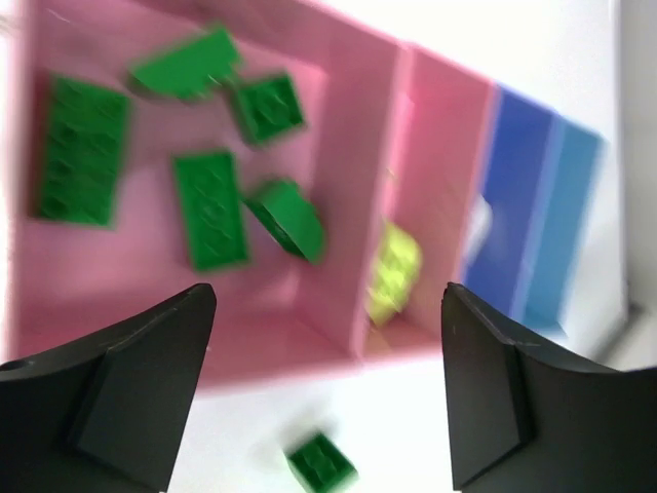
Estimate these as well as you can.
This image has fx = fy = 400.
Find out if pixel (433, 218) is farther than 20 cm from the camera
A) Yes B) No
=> A
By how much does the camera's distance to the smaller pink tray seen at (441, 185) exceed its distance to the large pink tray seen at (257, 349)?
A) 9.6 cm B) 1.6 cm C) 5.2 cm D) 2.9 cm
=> C
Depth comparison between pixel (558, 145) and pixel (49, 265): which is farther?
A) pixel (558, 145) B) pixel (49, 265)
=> A
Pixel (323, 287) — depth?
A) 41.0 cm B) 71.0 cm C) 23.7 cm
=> C
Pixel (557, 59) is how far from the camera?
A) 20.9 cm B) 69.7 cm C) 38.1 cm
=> C
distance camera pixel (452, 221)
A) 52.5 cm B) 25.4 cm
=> B
